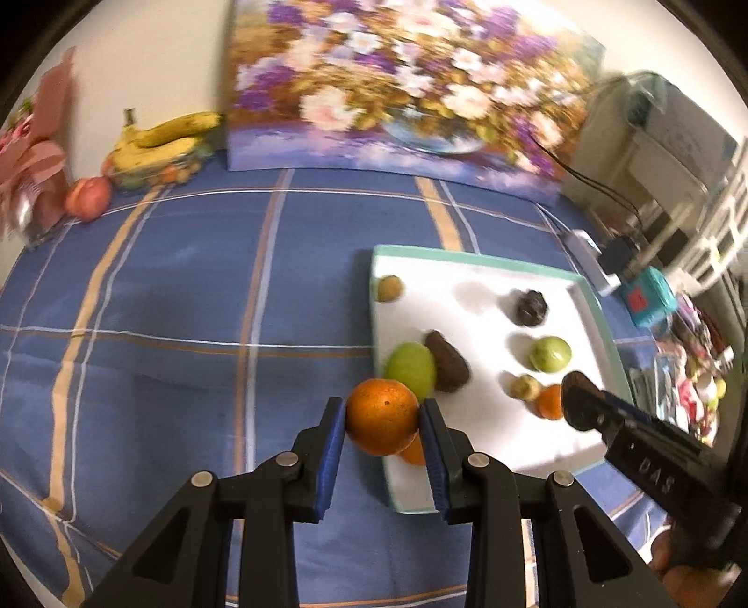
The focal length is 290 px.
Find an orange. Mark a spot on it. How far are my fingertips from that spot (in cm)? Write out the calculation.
Where the fingertips would meet: pixel (378, 403), depth ≈ 13.1 cm
Orange: pixel (380, 408), depth ≈ 11.2 cm
Forward = object depth - fingertip depth = 11.2 - 13.1 = -1.9 cm
Right of the fingertips ≈ 0.1 cm
Down from the fingertips ≈ -0.3 cm
Straight-line distance = √(forward² + right² + down²) = √((-1.9)² + 0.1² + (-0.3)²) = 1.9 cm
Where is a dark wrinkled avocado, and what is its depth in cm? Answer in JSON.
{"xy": [453, 372], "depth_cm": 21.4}
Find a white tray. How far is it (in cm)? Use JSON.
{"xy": [463, 296], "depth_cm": 28.9}
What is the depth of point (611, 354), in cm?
26.6
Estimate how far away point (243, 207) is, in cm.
30.7
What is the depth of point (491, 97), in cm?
30.5
